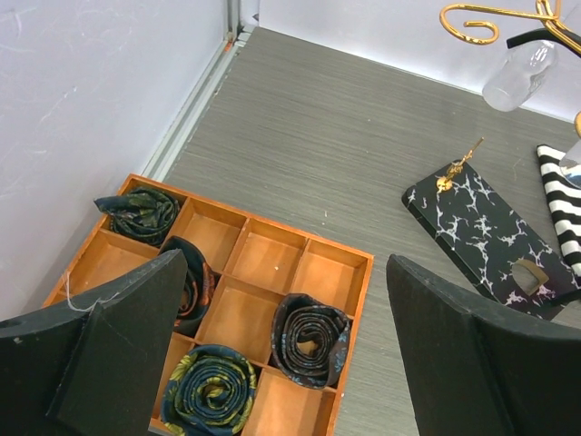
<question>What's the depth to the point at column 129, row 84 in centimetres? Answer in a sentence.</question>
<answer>From the viewpoint of this photo, the point at column 129, row 84 is 47.7 centimetres away.</answer>
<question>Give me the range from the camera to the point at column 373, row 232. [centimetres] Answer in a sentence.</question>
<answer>Relative to the camera, the point at column 373, row 232 sits at a depth of 53.2 centimetres.</answer>
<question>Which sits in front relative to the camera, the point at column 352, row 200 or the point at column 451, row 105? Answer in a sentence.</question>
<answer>Weighing the point at column 352, row 200 against the point at column 451, row 105 for camera distance, the nearer is the point at column 352, row 200.</answer>
